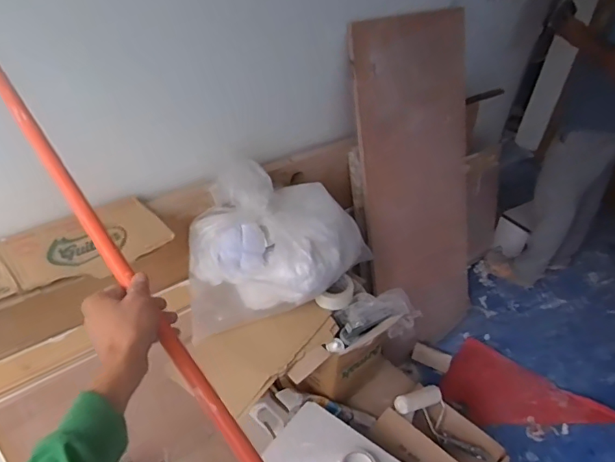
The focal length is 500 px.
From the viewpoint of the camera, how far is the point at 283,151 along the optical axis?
155.4 cm

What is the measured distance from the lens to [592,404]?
1.948 metres

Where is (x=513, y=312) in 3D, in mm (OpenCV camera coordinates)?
(1028, 408, 2439)

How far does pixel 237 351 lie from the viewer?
1.386 metres

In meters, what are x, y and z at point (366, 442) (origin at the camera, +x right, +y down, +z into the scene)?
(0.158, 0.570, 1.322)

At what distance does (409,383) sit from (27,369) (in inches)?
43.81

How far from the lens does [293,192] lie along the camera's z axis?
1466 millimetres

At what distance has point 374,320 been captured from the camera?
4.749 ft

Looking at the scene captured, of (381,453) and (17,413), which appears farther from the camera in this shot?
(381,453)

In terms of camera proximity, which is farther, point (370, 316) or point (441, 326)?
point (441, 326)

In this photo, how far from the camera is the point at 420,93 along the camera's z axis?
1811mm

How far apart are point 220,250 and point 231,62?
503 mm

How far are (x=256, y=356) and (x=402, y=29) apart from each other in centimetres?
111.8

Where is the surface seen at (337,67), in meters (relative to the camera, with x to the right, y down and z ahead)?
(0.093, -0.496, 1.533)

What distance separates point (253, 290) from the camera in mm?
1415

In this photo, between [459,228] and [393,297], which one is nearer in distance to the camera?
[393,297]

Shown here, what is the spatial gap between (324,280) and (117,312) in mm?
881

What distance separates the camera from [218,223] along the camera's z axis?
133.2 centimetres

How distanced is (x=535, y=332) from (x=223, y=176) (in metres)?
1.651

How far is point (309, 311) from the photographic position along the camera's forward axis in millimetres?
1417

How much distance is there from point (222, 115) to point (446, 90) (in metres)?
0.942

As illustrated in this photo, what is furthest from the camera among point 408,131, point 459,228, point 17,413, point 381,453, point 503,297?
point 503,297

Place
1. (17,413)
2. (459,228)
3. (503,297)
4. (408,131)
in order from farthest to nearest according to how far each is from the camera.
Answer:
(503,297), (459,228), (408,131), (17,413)
